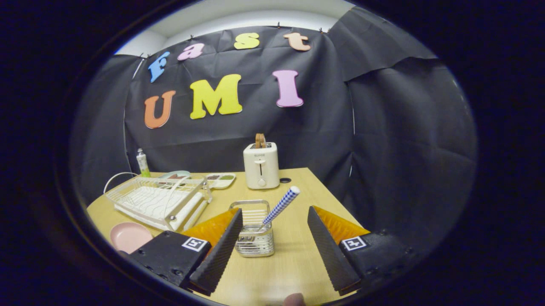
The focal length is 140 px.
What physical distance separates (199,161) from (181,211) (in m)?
0.539

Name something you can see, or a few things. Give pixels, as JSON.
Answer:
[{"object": "table", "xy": [294, 259]}]

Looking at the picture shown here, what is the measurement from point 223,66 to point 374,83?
0.959 metres

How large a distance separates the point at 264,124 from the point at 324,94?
472 millimetres

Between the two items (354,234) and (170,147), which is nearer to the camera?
(354,234)

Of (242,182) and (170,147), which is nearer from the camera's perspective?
(242,182)

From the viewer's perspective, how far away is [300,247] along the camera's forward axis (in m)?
0.207

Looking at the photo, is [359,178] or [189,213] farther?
[359,178]

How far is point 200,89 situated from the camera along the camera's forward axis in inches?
27.32

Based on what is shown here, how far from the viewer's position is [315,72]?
0.753 meters

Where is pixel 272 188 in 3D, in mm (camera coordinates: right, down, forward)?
(-16, 137, 506)

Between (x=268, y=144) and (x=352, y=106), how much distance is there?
687 millimetres

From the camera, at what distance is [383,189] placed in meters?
0.551

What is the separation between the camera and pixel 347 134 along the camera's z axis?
0.834 meters

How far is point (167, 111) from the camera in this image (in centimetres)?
67.1

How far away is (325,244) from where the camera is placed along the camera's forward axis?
77 millimetres

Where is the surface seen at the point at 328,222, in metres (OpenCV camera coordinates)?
(0.047, 0.068, 0.104)

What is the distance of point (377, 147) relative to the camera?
1.982 ft
